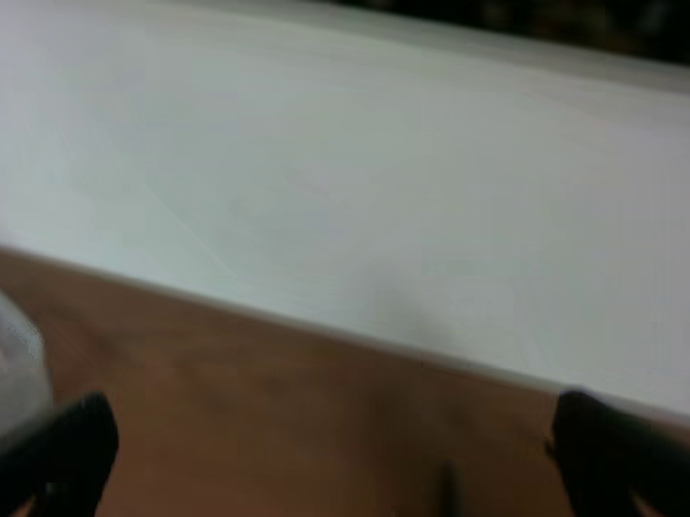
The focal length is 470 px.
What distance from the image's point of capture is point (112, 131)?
0.494 m

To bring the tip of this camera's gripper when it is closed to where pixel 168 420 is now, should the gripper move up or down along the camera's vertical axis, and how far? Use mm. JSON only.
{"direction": "down", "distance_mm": 140}

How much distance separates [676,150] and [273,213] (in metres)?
0.379

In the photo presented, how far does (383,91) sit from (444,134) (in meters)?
0.068

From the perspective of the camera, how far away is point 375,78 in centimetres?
40.8

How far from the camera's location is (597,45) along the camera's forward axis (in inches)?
15.88

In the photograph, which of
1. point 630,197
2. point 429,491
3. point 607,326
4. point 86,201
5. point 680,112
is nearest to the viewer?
point 680,112

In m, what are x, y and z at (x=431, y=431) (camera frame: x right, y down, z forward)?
(0.097, 0.195, 0.530)

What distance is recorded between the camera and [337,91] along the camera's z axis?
42.1 centimetres

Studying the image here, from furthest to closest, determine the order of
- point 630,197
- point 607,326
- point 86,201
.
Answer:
point 86,201 > point 607,326 > point 630,197

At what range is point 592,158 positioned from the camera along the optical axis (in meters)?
0.415

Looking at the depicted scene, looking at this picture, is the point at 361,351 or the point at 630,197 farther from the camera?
the point at 361,351

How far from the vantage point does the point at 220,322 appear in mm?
605

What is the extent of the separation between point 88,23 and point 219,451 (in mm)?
442

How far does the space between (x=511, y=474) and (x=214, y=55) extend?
52.1cm

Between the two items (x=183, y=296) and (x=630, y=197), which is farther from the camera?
(x=183, y=296)

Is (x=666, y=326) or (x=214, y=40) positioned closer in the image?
(x=214, y=40)

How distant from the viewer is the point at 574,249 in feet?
1.548

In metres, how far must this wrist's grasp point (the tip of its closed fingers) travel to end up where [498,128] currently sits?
0.378

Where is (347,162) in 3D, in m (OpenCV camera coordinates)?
(0.002, -0.094, 0.461)

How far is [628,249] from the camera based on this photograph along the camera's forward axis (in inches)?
18.15

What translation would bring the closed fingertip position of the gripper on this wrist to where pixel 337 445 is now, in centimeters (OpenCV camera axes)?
(-0.5, 16.7, 40.7)

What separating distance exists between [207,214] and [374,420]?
30.4cm

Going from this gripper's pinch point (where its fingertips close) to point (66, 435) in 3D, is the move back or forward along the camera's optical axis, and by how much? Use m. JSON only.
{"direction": "back", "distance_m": 0.018}

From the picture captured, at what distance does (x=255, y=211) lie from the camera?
0.522 meters

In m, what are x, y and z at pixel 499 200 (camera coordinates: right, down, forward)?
(0.148, -0.056, 0.456)

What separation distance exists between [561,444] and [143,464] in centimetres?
46.8
